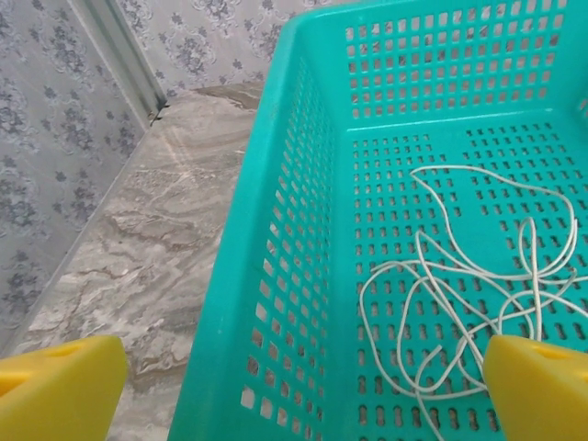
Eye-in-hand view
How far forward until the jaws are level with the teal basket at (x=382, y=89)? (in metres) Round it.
0.27 m

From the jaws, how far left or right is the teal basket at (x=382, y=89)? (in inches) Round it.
3 in right

